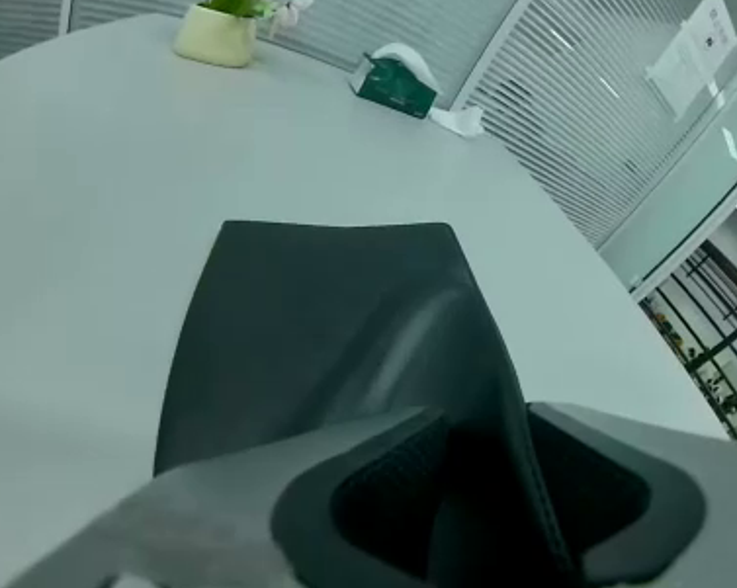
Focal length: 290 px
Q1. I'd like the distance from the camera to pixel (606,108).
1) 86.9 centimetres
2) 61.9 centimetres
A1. 2) 61.9 centimetres

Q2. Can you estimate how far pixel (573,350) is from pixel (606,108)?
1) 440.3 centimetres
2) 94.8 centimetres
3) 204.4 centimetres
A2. 2) 94.8 centimetres

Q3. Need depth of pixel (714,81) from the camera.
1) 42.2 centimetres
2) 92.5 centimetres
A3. 1) 42.2 centimetres

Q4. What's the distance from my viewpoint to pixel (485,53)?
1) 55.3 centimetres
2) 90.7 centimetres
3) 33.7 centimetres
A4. 1) 55.3 centimetres

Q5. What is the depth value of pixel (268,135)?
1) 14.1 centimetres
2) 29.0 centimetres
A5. 2) 29.0 centimetres

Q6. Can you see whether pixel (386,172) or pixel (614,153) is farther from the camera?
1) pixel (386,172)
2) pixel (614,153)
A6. 2) pixel (614,153)

